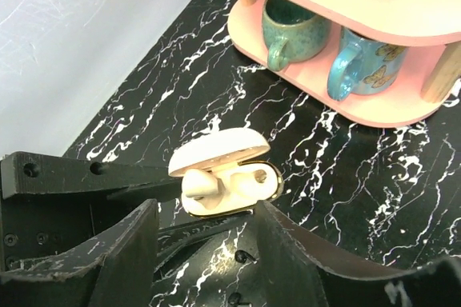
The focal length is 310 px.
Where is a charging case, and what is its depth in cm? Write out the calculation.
Pixel: (222, 183)
Edge pixels: (210, 134), (238, 210)
Size in the image = √((238 − 210)² + (210 − 134)²) = 81 px
True size ≈ 4.1 cm
Distance = focal length × true size ÷ size in the image = 310 × 4.1 ÷ 81 = 15.7 cm
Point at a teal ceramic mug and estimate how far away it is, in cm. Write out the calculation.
Pixel: (296, 33)
Edge pixels: (262, 27), (317, 53)
Size in the image = √((317 − 262)² + (53 − 27)²) = 61 px
True size ≈ 9.4 cm
Distance = focal length × true size ÷ size in the image = 310 × 9.4 ÷ 61 = 47.8 cm
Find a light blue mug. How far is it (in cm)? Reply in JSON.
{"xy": [366, 67], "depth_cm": 39.9}
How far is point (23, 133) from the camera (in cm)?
58.6
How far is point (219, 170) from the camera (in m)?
0.165
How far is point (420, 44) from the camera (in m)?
0.300
